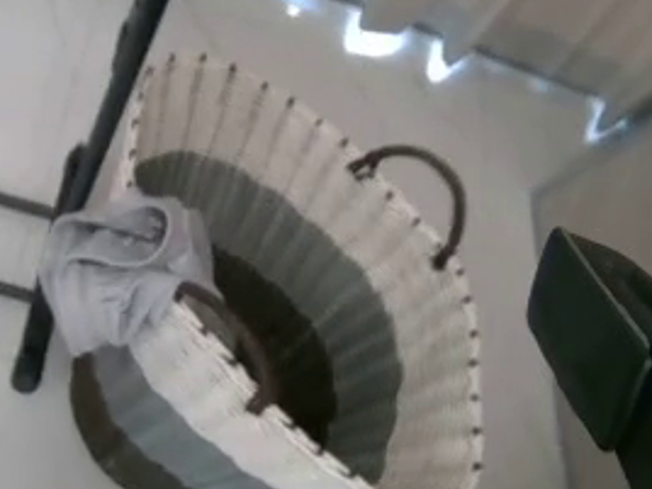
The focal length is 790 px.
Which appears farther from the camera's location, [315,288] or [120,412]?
[315,288]

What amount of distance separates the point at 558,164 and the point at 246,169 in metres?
0.94

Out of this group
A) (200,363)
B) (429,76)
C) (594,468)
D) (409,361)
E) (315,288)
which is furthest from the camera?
(429,76)

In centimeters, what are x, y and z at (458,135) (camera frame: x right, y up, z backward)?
(24.9, 21.3, -164.3)

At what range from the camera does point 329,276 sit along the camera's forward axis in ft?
3.37

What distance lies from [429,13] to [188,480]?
1.11m

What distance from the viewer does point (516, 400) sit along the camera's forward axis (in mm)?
1413

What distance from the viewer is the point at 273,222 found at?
1025 mm

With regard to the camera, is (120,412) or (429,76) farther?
(429,76)

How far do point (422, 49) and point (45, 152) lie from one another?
834 mm

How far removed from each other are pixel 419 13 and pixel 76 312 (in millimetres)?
1156

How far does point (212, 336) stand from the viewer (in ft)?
2.27

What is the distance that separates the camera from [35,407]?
1.04m

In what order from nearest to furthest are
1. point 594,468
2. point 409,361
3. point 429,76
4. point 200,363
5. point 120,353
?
point 200,363 → point 120,353 → point 409,361 → point 594,468 → point 429,76

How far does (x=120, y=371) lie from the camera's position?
0.84m

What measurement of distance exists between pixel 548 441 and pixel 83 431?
0.79 m

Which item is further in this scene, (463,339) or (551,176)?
(551,176)

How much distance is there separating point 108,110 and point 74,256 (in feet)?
0.76

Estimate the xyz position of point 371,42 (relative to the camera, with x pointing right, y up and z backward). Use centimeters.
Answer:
(8.1, 40.2, -164.9)

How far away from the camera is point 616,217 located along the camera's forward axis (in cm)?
148.5

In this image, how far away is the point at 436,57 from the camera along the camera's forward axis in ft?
5.58

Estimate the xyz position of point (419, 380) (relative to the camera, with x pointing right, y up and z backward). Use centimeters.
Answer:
(9.9, -15.2, -90.6)

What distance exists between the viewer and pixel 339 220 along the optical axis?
961 mm
